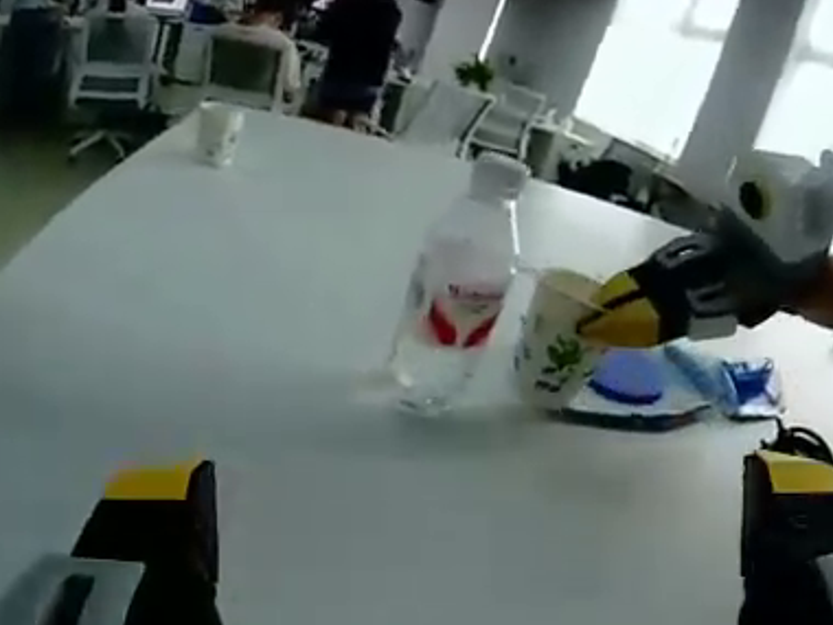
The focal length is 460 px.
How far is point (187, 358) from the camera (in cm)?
26.7
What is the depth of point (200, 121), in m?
0.54
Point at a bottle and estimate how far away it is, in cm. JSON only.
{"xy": [468, 264], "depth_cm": 26.0}
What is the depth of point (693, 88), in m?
3.12
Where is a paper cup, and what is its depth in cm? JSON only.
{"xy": [555, 362], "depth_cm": 30.6}
